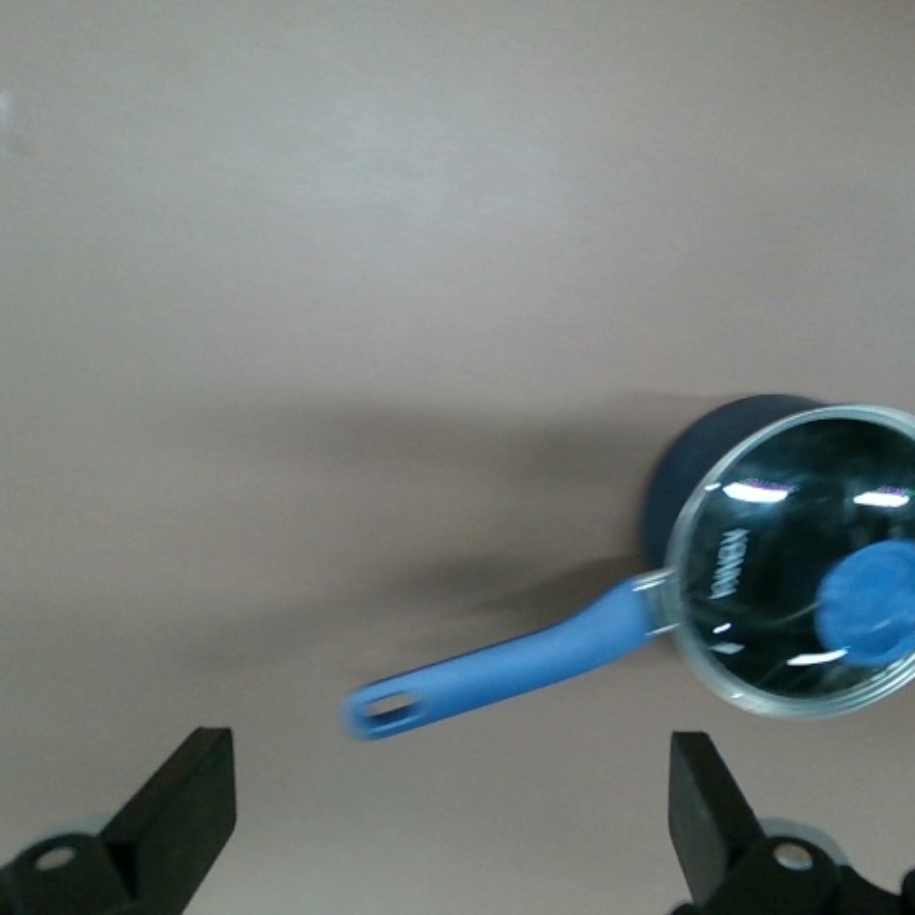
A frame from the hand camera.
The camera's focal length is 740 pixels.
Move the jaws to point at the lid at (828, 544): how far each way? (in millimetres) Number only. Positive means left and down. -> [-171, -6]
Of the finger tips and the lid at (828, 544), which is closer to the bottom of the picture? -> the finger tips
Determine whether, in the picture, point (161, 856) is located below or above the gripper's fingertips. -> below
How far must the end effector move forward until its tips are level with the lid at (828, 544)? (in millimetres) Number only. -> 201
